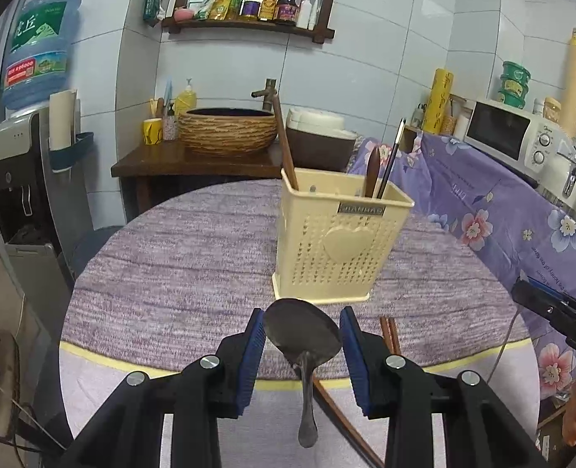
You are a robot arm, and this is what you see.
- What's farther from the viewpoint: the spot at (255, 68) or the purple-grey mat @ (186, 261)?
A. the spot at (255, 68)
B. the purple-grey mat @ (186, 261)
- A. the spot at (255, 68)
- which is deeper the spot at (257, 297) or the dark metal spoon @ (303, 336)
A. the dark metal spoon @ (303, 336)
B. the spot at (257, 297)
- B. the spot at (257, 297)
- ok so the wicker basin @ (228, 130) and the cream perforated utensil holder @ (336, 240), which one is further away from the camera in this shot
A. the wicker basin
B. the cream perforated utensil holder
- A. the wicker basin
